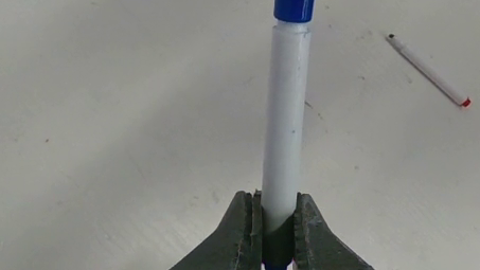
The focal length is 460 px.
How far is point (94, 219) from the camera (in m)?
0.256
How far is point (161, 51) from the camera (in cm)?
30.0
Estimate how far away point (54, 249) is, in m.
0.245
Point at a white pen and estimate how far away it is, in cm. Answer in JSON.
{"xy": [421, 66], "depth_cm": 37.3}
